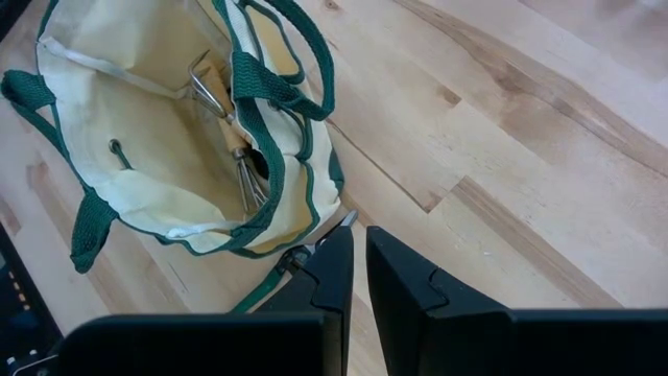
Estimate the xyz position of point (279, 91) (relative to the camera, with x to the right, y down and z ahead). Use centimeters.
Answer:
(-2.8, -4.9, 17.8)

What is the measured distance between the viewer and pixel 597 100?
0.249m

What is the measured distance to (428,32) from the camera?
0.293 m

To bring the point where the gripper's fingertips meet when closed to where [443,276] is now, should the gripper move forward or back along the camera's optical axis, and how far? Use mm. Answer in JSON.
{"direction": "back", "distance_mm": 36}

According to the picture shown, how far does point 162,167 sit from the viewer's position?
0.260 metres

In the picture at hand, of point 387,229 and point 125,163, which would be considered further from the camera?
point 387,229

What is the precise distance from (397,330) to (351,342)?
22.3cm

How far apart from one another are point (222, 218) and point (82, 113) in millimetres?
113

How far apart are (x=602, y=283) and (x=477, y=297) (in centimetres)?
23.8

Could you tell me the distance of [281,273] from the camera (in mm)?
298

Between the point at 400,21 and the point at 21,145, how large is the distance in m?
0.480

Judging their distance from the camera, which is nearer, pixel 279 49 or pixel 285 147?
pixel 285 147

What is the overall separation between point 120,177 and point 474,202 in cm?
24.8

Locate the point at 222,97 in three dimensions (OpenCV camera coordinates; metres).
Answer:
(-0.096, -0.077, 0.299)

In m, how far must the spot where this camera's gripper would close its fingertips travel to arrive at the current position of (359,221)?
0.181

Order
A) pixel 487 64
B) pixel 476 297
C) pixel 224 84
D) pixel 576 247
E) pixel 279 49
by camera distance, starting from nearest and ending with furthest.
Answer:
pixel 476 297
pixel 279 49
pixel 576 247
pixel 487 64
pixel 224 84

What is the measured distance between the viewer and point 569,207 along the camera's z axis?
0.806 ft

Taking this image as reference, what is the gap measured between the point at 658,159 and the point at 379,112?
0.201 metres

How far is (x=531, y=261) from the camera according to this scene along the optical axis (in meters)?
0.248

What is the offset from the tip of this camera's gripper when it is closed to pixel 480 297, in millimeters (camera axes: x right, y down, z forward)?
(18, 3, -45)

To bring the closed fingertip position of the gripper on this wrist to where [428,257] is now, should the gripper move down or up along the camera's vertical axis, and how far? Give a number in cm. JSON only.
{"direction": "down", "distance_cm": 3.8}

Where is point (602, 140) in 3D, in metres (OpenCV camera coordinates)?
(0.197, -0.033, 0.245)

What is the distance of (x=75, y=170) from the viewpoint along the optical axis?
0.621 ft

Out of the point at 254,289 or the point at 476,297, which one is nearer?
the point at 476,297

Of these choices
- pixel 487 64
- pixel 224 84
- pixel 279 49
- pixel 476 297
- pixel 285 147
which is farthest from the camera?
pixel 224 84

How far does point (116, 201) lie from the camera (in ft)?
0.607

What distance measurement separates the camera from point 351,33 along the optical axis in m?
0.314
